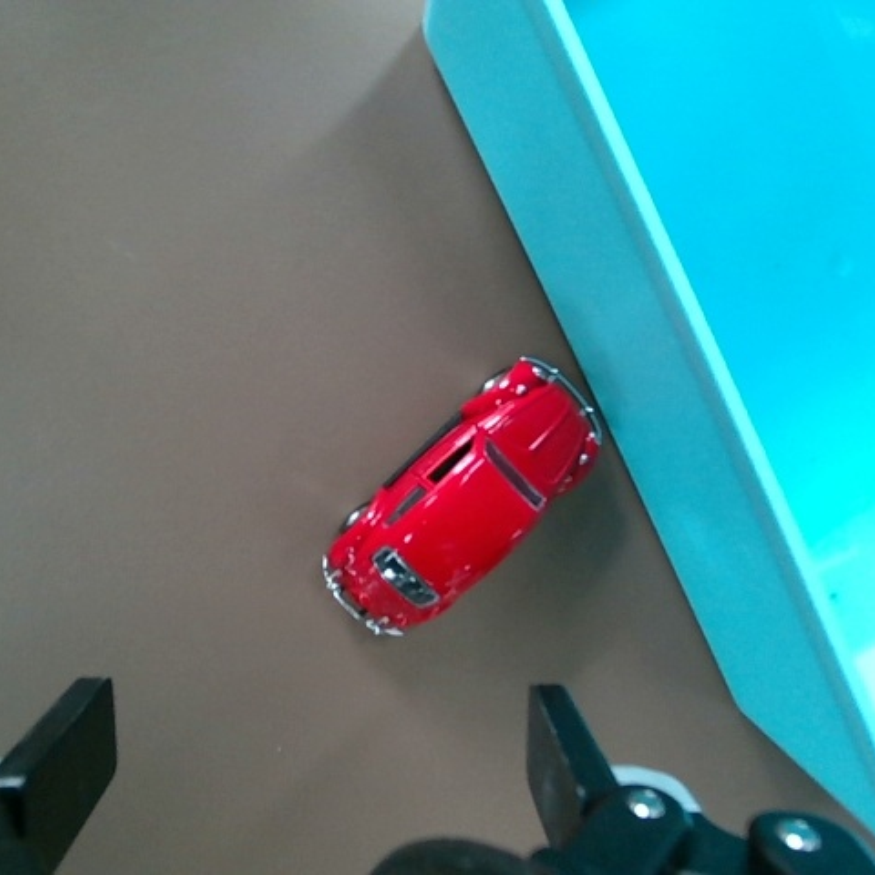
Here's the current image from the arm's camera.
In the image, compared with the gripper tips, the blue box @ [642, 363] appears higher.
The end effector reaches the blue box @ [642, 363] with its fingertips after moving 8.3 centimetres to the right, 7.7 centimetres up and 3.2 centimetres forward.
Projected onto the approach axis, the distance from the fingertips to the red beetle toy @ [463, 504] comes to 5.4 centimetres.
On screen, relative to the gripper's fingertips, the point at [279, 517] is higher.
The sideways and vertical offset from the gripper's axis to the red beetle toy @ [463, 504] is 3.9 centimetres to the right and 3.4 centimetres up.
